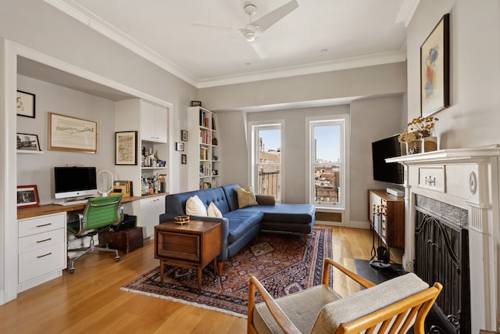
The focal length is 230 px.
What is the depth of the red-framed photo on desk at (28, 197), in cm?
274.0
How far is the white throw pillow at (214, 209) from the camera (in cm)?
297.9
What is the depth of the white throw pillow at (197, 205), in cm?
283.4
